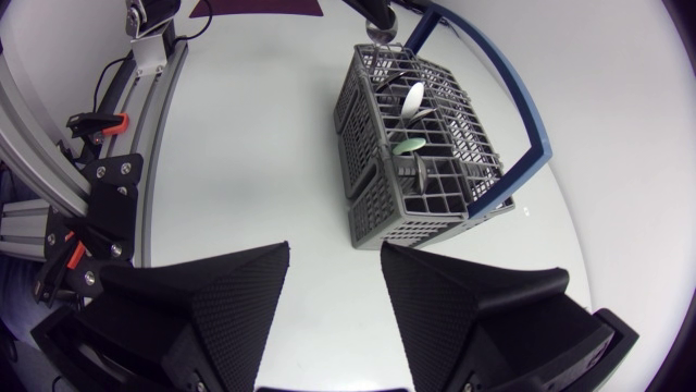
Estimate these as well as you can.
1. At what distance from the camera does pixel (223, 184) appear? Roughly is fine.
Its depth is about 27 centimetres.
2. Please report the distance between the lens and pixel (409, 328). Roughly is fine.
The depth is 7 centimetres.
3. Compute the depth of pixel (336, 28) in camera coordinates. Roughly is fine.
Somewhere near 51 centimetres.
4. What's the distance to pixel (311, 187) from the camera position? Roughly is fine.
30 centimetres or so.
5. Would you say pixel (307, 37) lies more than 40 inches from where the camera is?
No
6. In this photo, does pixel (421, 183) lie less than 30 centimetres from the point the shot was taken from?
Yes
